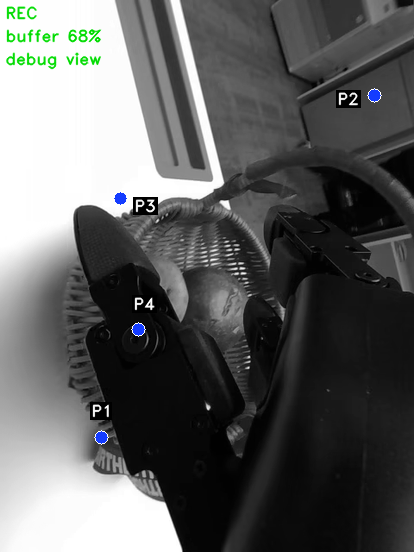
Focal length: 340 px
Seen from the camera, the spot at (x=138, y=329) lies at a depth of 0.085m.
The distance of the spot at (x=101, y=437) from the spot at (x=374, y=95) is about 2.549m.
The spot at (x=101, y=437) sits 0.248m from the camera.
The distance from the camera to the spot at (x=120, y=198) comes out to 0.311m.
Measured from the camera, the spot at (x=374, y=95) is 2.150m away.
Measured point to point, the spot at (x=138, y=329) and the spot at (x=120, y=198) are 0.249m apart.
